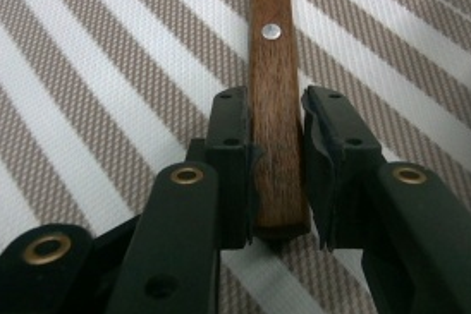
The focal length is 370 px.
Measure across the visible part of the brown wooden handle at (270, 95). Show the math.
Actual span ~ 1.3 cm
Edge pixels: (250, 96), (298, 94)
Span in the image = sqrt((298 - 250)**2 + (96 - 94)**2) = 48 px
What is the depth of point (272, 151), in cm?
9.6
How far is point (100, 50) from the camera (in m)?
0.13
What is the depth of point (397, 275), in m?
0.07
